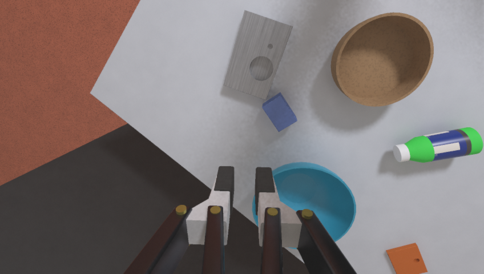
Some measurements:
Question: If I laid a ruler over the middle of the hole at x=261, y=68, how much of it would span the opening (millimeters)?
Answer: 40mm

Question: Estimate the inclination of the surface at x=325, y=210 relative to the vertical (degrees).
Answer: 40°

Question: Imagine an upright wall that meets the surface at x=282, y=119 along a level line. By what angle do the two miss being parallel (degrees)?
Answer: 90°

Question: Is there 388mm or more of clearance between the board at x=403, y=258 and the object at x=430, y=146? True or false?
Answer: false

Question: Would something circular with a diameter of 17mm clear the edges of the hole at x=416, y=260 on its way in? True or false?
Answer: false

